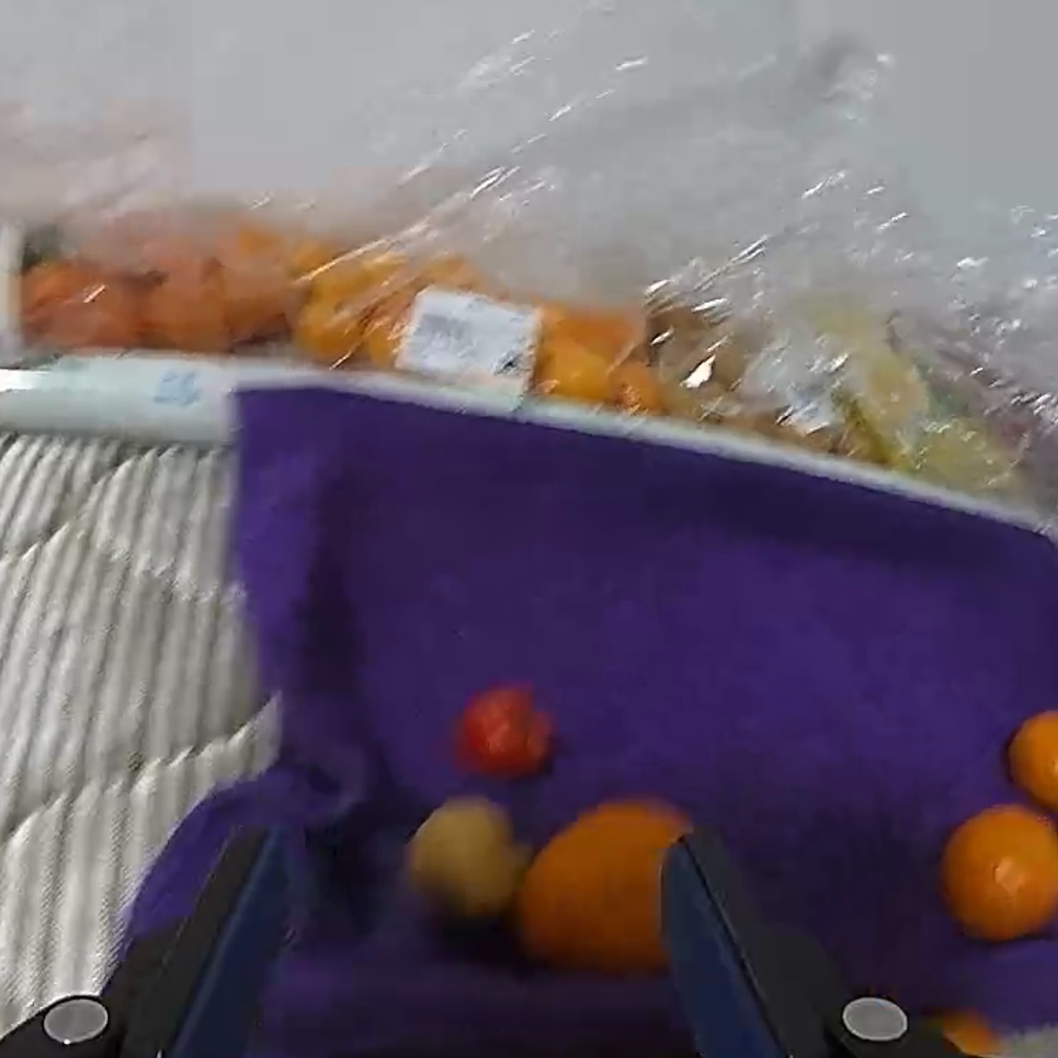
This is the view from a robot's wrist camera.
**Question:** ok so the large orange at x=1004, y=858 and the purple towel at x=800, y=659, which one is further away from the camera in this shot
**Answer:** The purple towel is farther.

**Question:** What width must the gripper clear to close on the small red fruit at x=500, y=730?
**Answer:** I'd estimate 0.024 m.

